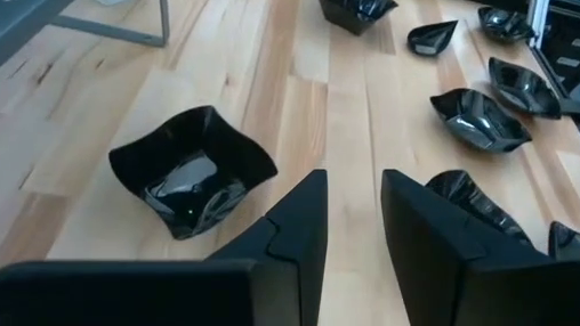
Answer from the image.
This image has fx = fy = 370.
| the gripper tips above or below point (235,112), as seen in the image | below |
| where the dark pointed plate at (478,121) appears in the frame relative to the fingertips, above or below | above |
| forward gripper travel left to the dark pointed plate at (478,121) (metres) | 0.26 |
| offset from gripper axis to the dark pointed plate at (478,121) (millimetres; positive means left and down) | [-148, 70] |
